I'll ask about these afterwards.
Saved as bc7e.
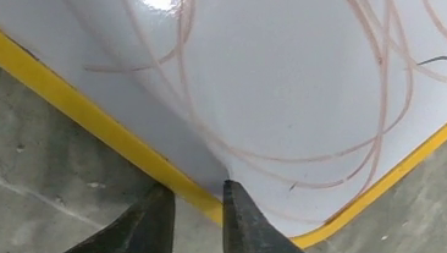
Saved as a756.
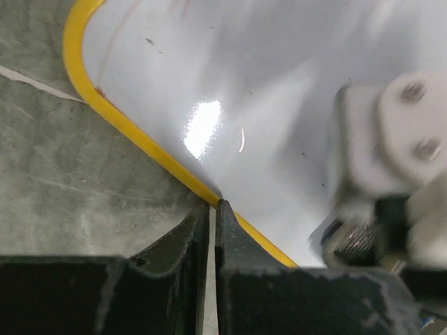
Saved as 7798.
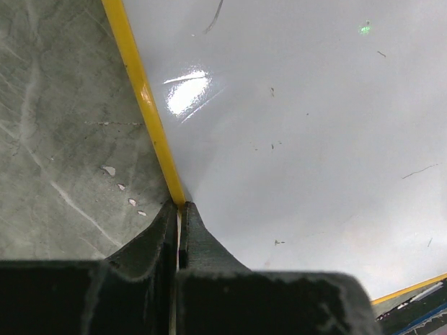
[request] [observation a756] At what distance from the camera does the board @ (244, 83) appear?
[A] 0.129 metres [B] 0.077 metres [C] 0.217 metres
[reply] [A]
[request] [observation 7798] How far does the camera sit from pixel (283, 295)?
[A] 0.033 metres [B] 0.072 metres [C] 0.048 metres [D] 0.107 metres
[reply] [A]
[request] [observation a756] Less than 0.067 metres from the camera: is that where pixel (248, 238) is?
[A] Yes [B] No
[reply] [B]
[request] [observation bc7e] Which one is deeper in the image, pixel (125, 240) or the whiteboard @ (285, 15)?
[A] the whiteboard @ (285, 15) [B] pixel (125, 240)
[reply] [A]
